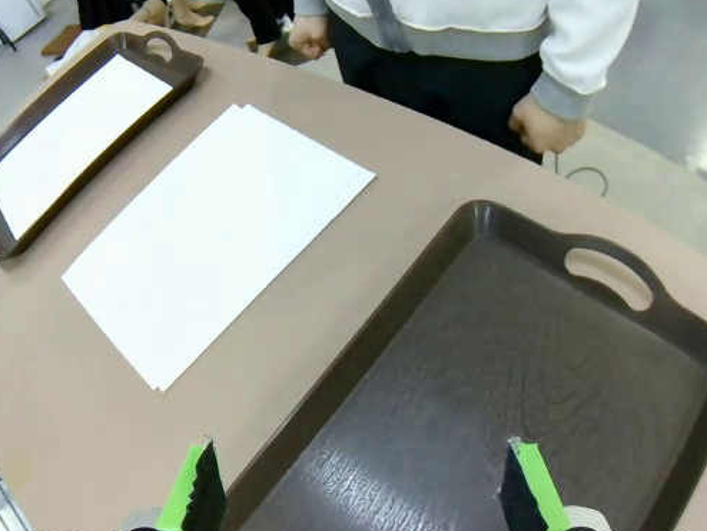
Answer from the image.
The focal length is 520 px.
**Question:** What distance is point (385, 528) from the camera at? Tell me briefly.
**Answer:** Point (385, 528) lies at roughly 34.5 cm from the camera.

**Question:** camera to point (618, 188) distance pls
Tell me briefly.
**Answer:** Point (618, 188) sits 155.0 cm from the camera.

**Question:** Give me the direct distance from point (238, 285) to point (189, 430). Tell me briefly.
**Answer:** From point (238, 285) to point (189, 430) it is 14.4 cm.

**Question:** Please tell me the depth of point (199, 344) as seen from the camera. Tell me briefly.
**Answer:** The range from the camera to point (199, 344) is 46.0 cm.

